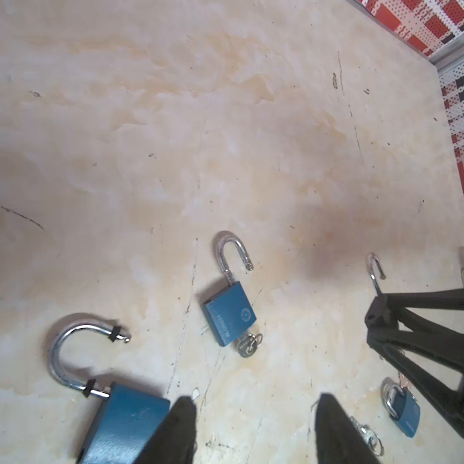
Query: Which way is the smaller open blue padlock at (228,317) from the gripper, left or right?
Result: left
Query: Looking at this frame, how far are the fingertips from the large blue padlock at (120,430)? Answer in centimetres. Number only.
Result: 12.3
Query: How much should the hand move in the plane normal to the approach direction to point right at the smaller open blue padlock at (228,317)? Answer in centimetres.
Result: left: 1.8; down: 6.2
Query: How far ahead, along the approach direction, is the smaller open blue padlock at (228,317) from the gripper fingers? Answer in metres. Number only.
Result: 0.121
